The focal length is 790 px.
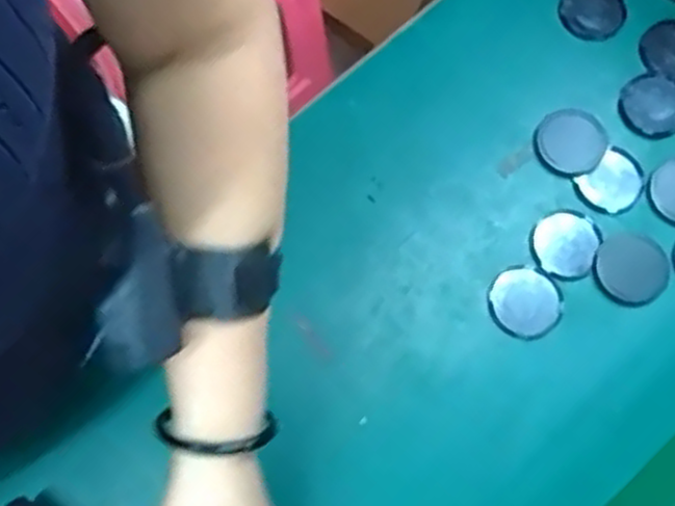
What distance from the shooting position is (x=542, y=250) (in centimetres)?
56.9

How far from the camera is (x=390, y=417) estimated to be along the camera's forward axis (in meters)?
0.533

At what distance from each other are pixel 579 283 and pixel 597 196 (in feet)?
0.224

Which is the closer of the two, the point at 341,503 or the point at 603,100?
the point at 341,503

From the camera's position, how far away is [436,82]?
0.603m

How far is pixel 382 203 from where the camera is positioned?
0.575 meters

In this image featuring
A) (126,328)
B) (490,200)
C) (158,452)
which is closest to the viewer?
(126,328)

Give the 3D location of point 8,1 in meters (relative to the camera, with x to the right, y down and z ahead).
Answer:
(-0.087, -0.067, 0.206)

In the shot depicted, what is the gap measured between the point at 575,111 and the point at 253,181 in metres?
0.331

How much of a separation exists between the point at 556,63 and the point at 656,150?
100mm

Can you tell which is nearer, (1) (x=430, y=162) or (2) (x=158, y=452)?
(2) (x=158, y=452)

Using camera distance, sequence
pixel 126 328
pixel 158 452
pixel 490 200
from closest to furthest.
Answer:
pixel 126 328
pixel 158 452
pixel 490 200

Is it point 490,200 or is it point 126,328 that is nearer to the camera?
point 126,328

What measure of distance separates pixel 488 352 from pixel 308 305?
12.9 cm

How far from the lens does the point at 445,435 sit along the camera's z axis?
52.9cm

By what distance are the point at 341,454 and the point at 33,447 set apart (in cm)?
19.9

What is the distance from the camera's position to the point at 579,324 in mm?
556

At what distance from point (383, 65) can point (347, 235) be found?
0.139m

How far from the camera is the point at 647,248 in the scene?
1.869ft

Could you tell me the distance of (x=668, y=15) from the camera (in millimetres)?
628

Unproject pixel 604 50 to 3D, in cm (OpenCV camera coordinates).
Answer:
(20.9, -15.9, 62.4)

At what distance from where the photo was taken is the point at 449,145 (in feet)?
1.946

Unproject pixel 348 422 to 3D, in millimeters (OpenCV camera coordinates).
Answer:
(8, 116, 536)
